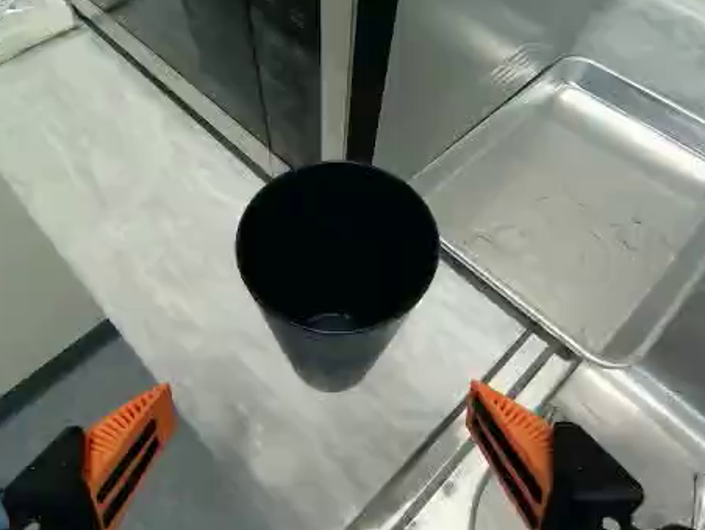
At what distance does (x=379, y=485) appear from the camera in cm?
25.8

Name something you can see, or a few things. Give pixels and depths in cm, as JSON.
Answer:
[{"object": "shallow metal tray", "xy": [594, 205], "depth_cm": 39.6}, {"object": "black cup", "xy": [336, 269], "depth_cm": 25.3}]

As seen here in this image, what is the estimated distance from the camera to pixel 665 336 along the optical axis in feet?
1.51

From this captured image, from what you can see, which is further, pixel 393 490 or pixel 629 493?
pixel 393 490

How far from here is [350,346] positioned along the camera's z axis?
156 millimetres

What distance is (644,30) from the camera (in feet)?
1.44

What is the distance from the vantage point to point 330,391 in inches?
11.10

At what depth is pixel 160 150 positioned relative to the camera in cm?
40.1

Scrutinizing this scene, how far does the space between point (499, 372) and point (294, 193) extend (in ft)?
0.75

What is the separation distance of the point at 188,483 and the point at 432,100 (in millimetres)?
1033

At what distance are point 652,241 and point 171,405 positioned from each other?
1.429 ft

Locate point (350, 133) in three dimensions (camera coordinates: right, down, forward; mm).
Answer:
(-2, -79, 236)

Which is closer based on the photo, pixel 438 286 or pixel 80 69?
pixel 438 286

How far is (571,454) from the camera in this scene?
0.11m

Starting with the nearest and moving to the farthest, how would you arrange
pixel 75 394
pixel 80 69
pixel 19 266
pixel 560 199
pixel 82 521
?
pixel 82 521, pixel 560 199, pixel 80 69, pixel 19 266, pixel 75 394

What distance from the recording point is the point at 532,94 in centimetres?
44.1

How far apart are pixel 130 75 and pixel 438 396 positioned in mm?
503

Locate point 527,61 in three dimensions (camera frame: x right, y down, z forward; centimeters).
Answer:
(16.5, -19.2, 39.2)
